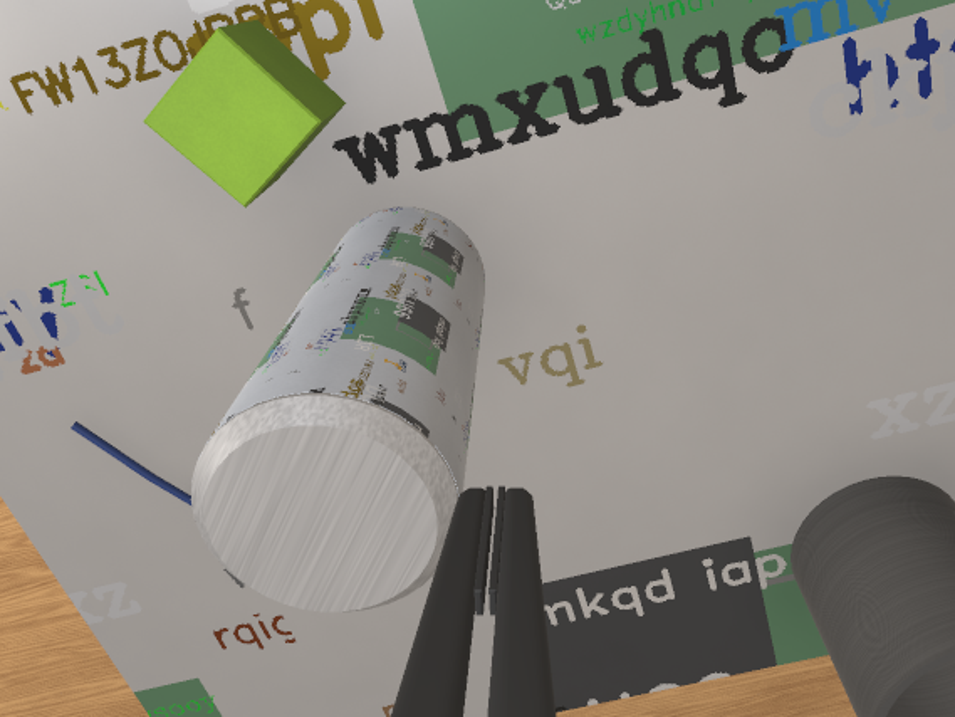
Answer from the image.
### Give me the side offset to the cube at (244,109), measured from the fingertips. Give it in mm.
Left: 75 millimetres

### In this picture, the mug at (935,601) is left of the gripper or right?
Right

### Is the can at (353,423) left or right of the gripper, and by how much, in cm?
Left: 2.7 centimetres

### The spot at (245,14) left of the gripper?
Yep

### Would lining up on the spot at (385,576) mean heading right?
Nope

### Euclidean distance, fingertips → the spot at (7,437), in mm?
Approximately 250 millimetres

